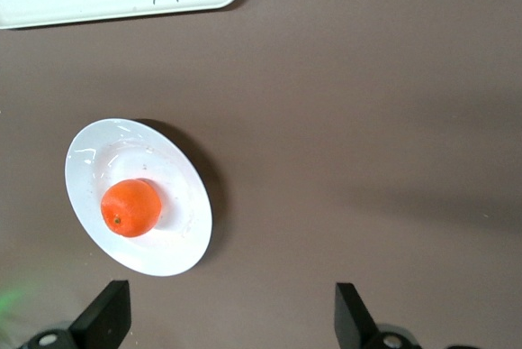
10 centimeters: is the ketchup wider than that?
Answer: I can't tell, because I don't see any ketchup.
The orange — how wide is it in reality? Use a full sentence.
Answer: The physical width of the orange comes out to 7.3 centimeters.
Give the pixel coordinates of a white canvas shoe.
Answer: There isn't a white canvas shoe in this view.
